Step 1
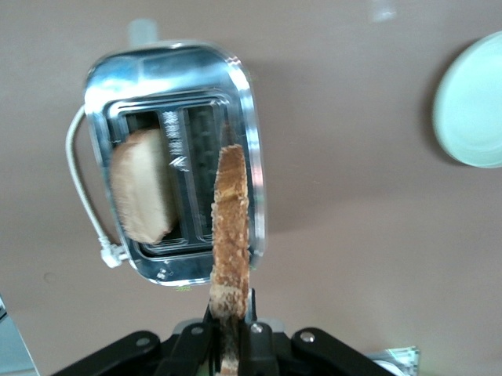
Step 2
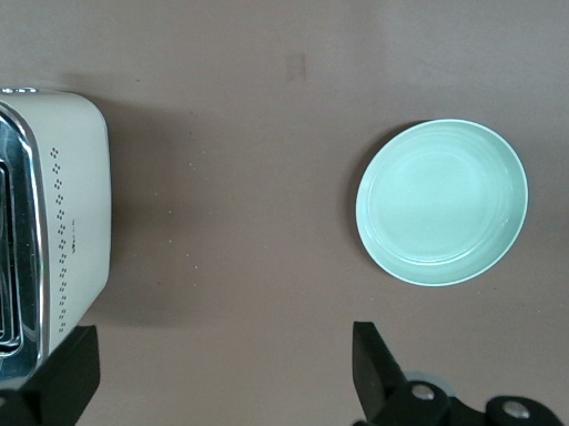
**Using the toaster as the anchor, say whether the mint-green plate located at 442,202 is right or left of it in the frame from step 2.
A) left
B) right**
B

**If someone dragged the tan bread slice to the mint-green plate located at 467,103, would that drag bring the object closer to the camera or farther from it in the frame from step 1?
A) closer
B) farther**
B

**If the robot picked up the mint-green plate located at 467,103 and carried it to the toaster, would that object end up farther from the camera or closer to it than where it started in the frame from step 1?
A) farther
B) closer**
B

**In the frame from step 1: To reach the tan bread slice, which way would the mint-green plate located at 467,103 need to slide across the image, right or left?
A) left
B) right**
A

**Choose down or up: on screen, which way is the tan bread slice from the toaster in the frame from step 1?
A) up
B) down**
B

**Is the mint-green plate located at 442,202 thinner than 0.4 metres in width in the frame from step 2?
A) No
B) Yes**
B

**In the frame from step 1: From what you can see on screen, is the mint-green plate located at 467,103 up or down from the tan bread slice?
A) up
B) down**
A

